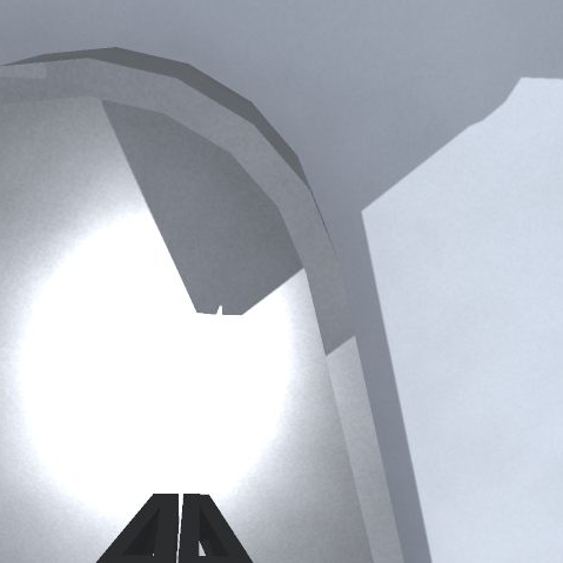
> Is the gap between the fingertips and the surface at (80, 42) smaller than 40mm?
No.
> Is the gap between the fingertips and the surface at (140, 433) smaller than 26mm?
No.
